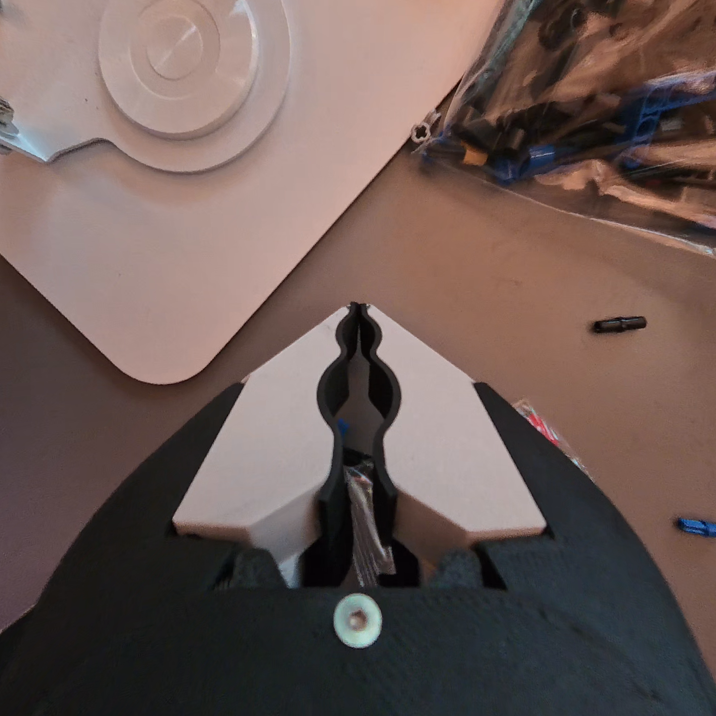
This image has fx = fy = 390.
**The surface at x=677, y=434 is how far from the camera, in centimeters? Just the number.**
14.9

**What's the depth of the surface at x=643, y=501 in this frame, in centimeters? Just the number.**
15.4

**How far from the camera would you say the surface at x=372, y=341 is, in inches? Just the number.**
4.8

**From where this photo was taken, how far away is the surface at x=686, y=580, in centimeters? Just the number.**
15.5

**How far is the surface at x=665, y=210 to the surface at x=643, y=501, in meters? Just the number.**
0.110

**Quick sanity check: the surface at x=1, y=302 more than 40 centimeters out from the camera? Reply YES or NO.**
NO

